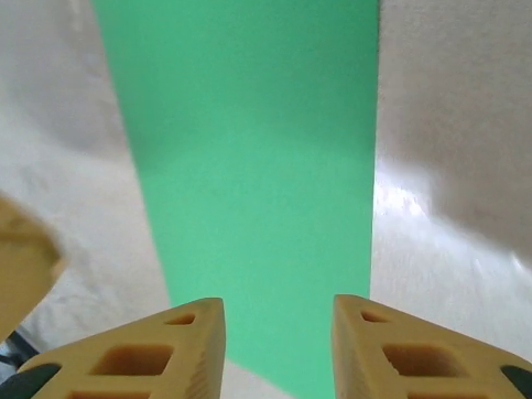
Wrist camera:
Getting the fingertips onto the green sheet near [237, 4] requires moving 1.2 cm to the left, 5.7 cm up and 5.1 cm forward.
